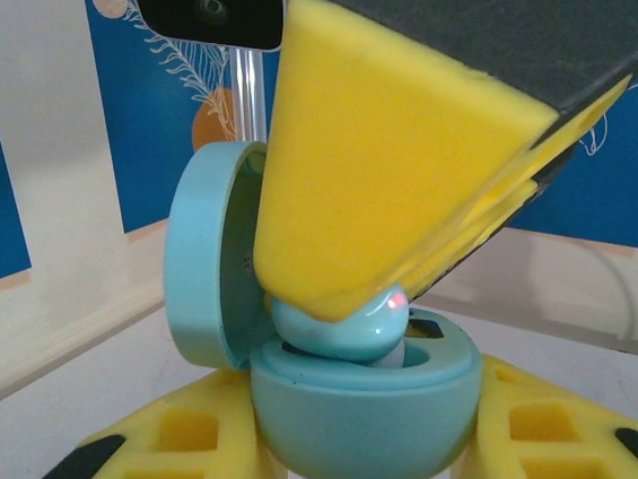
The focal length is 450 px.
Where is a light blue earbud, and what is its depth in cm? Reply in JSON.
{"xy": [373, 332], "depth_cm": 6.5}
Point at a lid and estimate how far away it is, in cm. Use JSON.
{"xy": [219, 321], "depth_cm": 7.1}
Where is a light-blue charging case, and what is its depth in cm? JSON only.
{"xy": [352, 426], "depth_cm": 6.5}
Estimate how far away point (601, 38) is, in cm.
5.4
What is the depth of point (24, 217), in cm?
50.6
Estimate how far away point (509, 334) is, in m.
0.628
